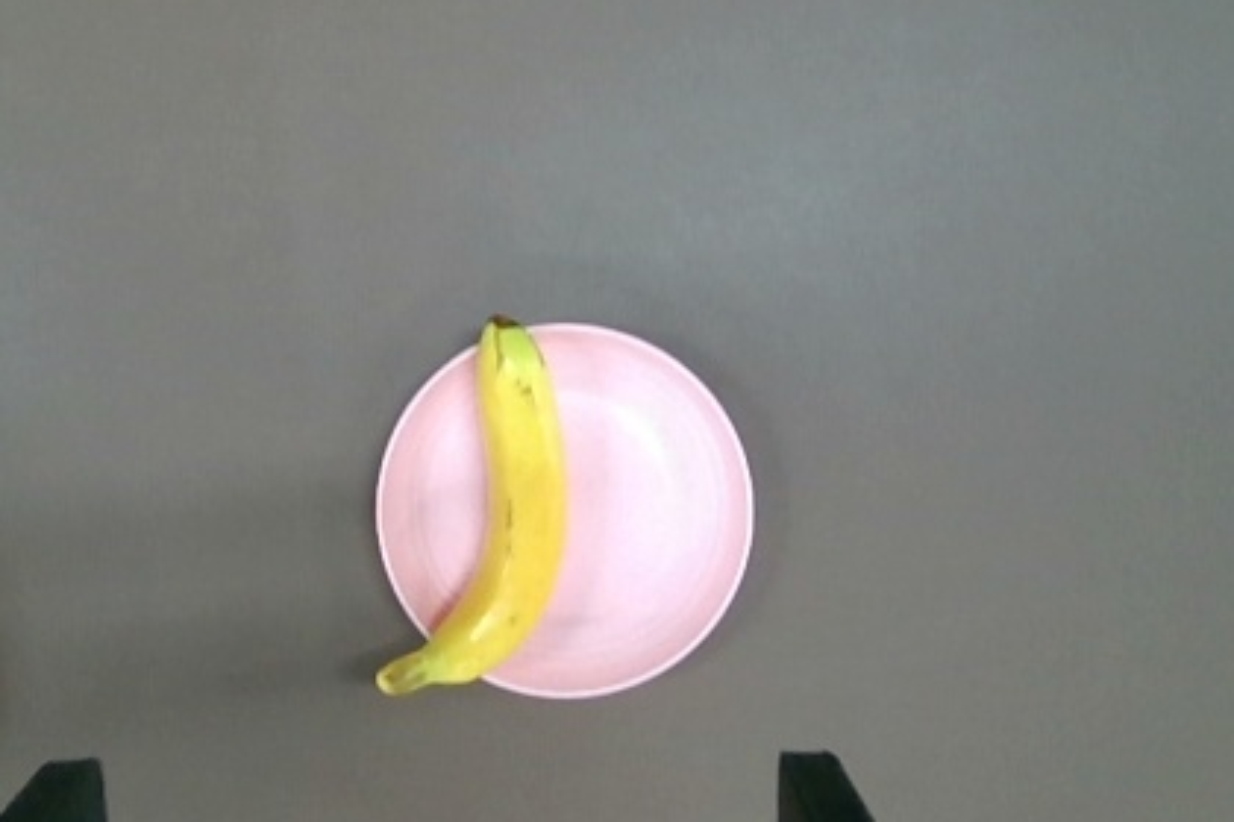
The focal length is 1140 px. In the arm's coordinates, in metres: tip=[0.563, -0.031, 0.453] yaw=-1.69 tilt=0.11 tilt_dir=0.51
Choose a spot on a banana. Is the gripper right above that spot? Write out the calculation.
Banana: at (527, 497)
Where the gripper would land: (541, 458)
Gap right in the image: about -0.007 m
Gap up in the image: about -0.020 m
Image right, in the arm's axes = (cos(yaw), sin(yaw)) = (cos(-1.69), sin(-1.69)) = (-0.119, -0.993)
Image up, in the arm's axes = (-sin(yaw), cos(yaw)) = (0.993, -0.119)
Move = gap right * image right + gap up * image up = -0.007 * (-0.119, -0.993) + (-0.020) * (0.993, -0.119) = (-0.019, 0.009) m
Target = tip + move = (0.563, -0.031) + (-0.019, 0.009) = (0.544, -0.022) m
Length of the move = sqrt((-0.019)^2 + 0.009^2) = 0.021 m
Lined up (within 0.02 m)? 0.021 >= 0.02, so no
